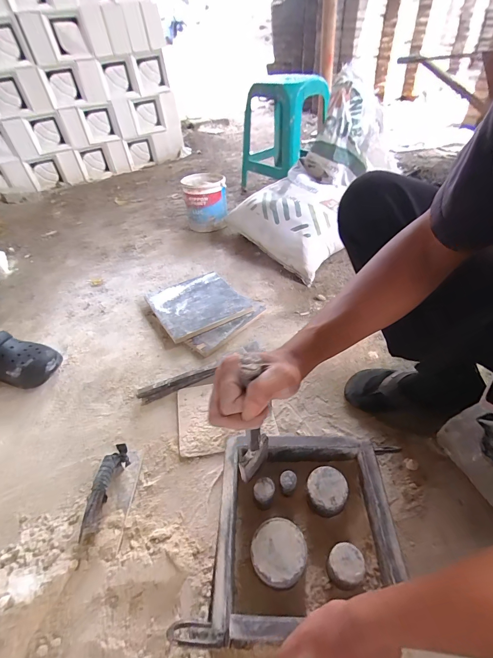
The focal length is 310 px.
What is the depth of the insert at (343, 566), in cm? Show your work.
Opposite edges: (346, 542), (346, 590)
True size ≈ 6.4 cm
Size in the image = 590 - 542 = 48 px
Distance = focal length * true size / size in the image = 310 * 6.4 / 48 = 41.3 cm
